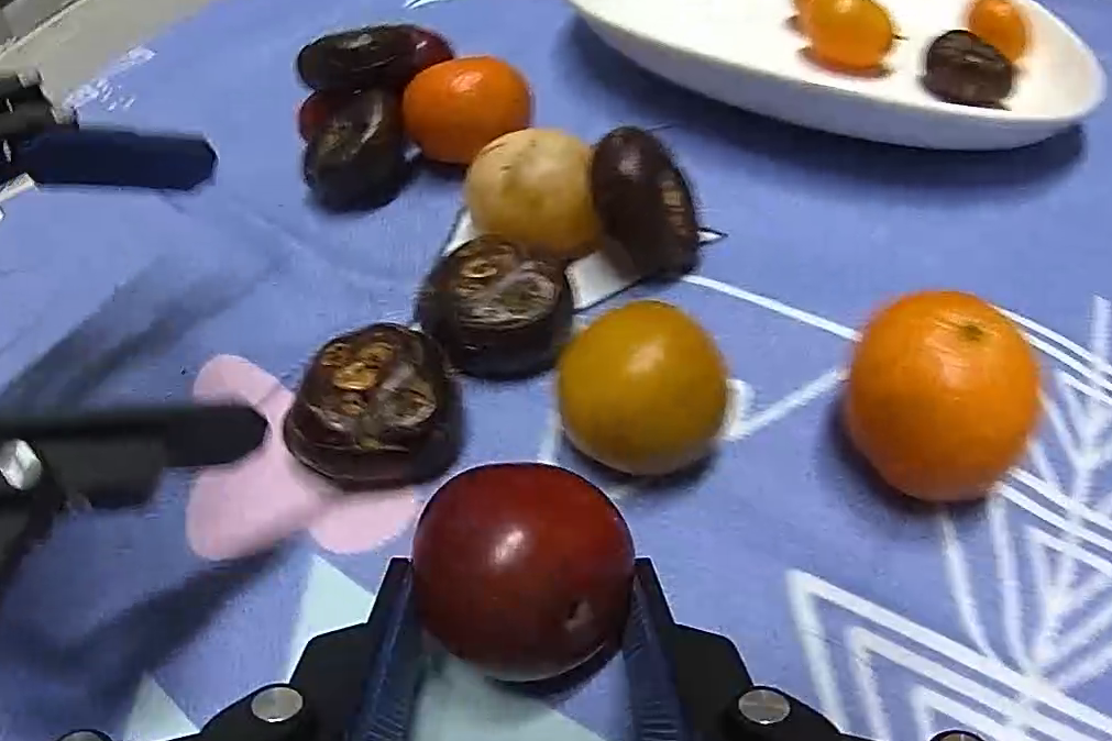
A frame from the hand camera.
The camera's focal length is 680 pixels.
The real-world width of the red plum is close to 0.037 m.
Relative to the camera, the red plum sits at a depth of 0.100 m.
